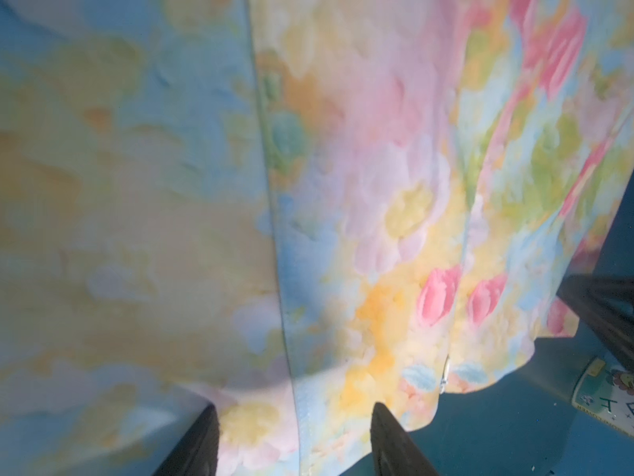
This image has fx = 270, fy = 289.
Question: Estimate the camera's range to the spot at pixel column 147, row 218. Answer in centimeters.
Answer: 6.3

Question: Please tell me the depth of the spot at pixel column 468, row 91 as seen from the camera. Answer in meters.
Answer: 0.104

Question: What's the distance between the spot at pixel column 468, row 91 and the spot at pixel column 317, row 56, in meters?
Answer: 0.066

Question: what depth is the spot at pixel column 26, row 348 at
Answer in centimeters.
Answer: 5.7

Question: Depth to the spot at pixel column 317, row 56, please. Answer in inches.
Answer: 2.7

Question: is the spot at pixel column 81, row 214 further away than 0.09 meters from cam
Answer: no

